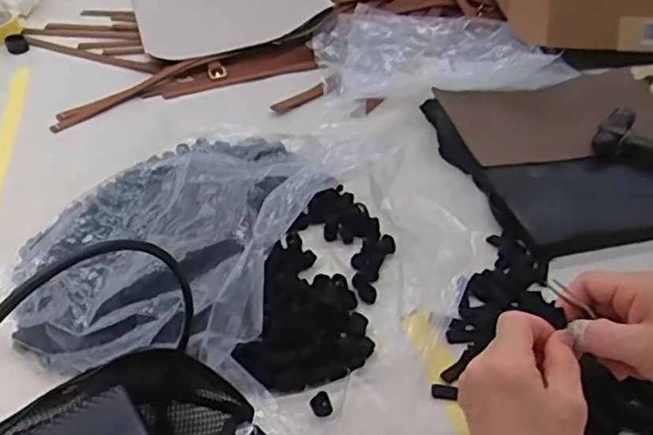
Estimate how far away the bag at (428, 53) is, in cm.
81.5
